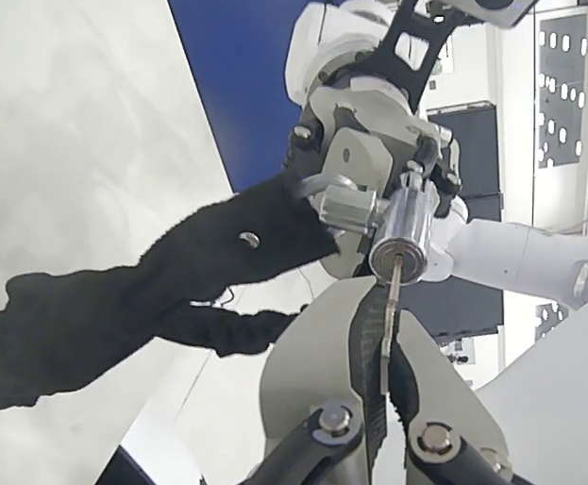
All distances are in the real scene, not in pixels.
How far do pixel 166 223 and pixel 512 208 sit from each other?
6.425 metres

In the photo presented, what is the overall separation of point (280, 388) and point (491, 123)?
3.711 m

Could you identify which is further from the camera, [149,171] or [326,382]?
[149,171]

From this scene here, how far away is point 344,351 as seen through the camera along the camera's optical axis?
0.108 meters

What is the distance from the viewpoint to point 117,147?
462 mm

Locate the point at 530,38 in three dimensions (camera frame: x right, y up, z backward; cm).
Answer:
(293.6, 259.8, -557.2)

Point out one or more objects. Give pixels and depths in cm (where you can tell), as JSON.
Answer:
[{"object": "lock", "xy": [409, 228], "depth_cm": 13.8}, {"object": "key", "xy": [393, 312]}]

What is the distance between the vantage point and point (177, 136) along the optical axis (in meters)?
0.576

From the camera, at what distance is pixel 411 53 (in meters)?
0.285

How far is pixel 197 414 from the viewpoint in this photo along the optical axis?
158.6cm

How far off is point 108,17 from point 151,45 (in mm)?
70

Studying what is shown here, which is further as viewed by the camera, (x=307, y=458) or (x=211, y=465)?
(x=211, y=465)

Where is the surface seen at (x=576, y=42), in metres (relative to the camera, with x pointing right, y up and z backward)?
(3.563, 2.608, -5.543)

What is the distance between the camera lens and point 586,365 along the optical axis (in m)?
0.331

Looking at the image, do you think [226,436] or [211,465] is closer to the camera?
[211,465]

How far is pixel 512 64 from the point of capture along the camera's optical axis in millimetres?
5669

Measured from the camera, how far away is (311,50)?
346mm

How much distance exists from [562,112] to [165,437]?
21.530 feet
